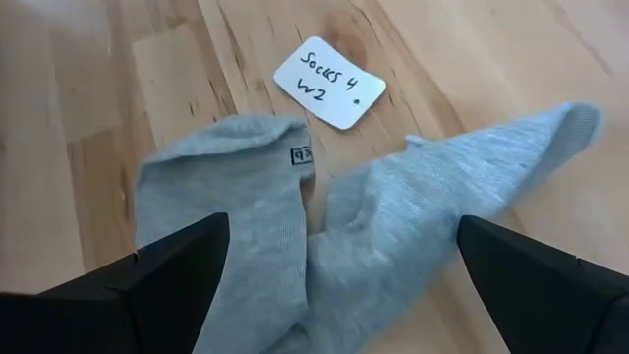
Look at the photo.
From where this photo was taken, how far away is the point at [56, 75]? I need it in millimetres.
179 millimetres.
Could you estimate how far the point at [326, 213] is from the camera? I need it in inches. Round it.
5 inches.
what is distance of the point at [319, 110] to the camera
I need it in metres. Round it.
0.16 metres.
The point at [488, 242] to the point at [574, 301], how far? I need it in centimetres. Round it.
3 centimetres.
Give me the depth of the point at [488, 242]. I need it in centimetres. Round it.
9 centimetres.
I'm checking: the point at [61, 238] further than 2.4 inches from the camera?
Yes.
